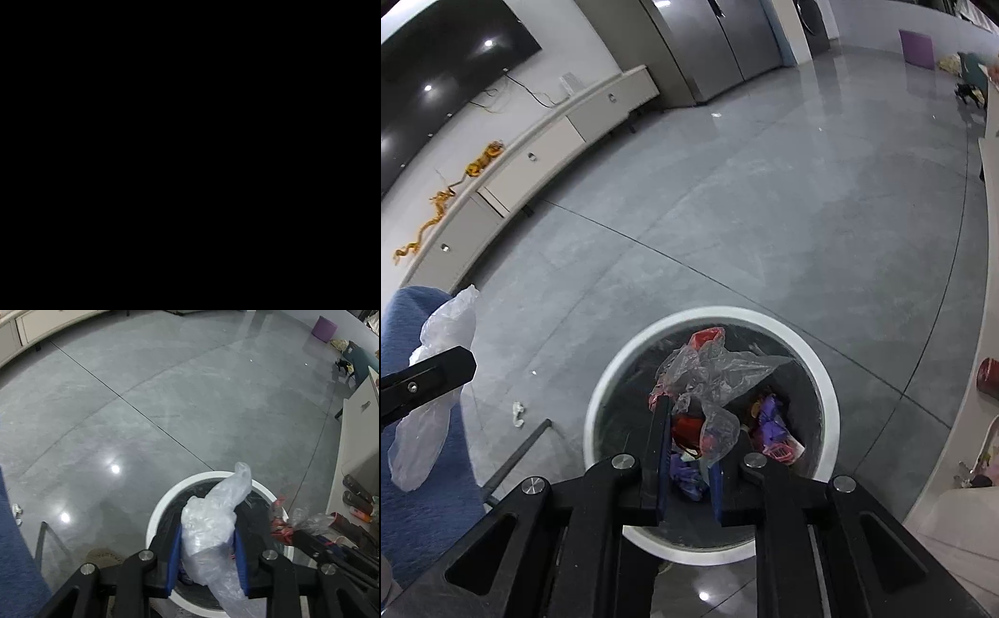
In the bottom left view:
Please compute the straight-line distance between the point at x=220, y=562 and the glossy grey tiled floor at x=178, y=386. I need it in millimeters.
approx 841 millimeters
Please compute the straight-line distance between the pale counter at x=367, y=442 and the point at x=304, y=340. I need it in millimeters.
approx 1980 millimeters
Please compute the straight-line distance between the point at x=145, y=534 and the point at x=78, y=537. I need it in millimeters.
approx 204 millimeters
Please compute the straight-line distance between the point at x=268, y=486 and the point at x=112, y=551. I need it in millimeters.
approx 540 millimeters
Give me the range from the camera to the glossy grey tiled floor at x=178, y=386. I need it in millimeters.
Approximately 828 millimeters.
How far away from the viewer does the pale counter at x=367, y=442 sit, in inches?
I'd say 17.7 inches.
